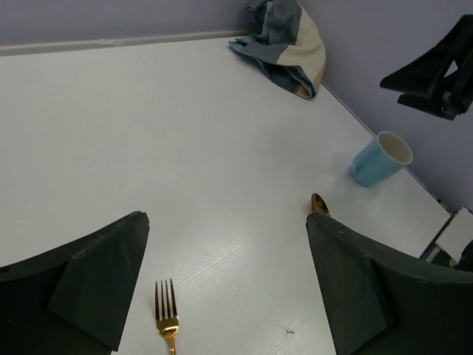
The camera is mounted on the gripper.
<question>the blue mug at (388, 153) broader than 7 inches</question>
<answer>Nope.</answer>
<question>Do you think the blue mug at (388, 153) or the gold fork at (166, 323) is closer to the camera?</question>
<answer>The gold fork.</answer>
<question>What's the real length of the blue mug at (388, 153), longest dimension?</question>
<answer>4.8 inches.</answer>
